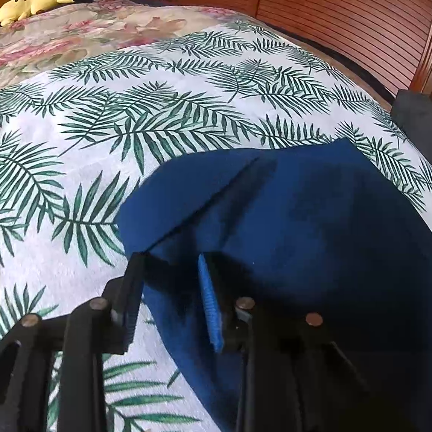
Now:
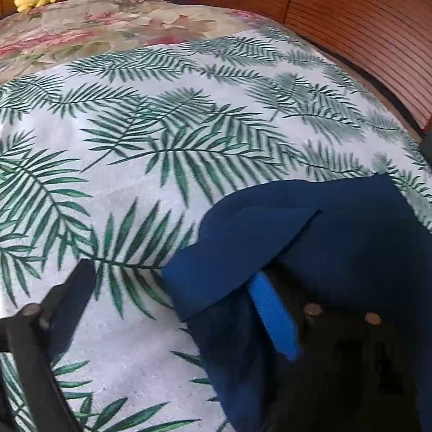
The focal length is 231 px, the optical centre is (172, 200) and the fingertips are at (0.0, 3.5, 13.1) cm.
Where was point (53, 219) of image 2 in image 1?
[35, 194]
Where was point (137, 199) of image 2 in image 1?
[102, 171]
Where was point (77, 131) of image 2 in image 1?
[56, 126]
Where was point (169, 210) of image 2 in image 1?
[127, 178]
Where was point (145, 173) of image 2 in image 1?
[110, 152]
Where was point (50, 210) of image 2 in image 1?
[32, 188]
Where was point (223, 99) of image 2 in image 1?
[185, 88]
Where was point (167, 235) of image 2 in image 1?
[125, 197]
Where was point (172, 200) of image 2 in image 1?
[130, 169]
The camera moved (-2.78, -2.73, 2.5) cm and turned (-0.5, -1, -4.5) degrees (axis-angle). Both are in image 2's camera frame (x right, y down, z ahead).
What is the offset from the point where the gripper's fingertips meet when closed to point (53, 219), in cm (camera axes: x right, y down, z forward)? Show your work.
In image 1: (35, 194)
Lens distortion: too large to triangulate
Depth ~ 14.0 cm
Right of the camera ~ -7.9 cm
Down from the camera ~ 1.3 cm
From the fingertips = (right, down, depth) - fingertips = (-7.9, 1.3, 14.0) - (0.0, 3.5, 13.1) = (-7.9, -2.2, 0.9) cm
Between the fingers? no
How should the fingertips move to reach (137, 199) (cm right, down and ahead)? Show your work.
In image 1: (102, 171)
Lens distortion: small
Corrected for the turn = (102, 171) rotated by (0.5, 1, 4.5) degrees = (109, 164)
Parallax in y = 164 - 199 = -35 px
Pixels from centre = 164 - 200 = -36 px
Depth = (focal length * move down - pixels from centre * move ahead) / parallax = (231 * (-2.73) - (-36) * 2.5) / (-35) = (-630.63 - (-90)) / (-35) = -540.63 / (-35) = 15.4 cm
Right of the camera = (x - centre x) * depth / focal length = (137 - 172) * 15.4 / 231 = -2.3 cm
Down from the camera = (y - centre y) * depth / focal length = (199 - 200) * 15.4 / 231 = -0.1 cm
From the fingertips = (right, down, depth) - fingertips = (-2.3, -0.1, 15.4) - (0.0, 3.5, 13.1) = (-2.3, -3.6, 2.3) cm
Between the fingers? no
